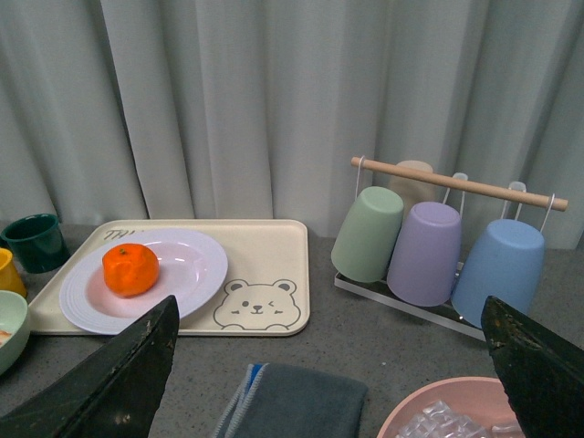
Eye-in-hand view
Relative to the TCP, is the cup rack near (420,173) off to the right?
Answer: Yes.
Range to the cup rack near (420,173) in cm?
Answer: 47.7
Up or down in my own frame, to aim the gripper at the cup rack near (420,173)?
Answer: down
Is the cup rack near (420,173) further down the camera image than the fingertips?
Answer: No.
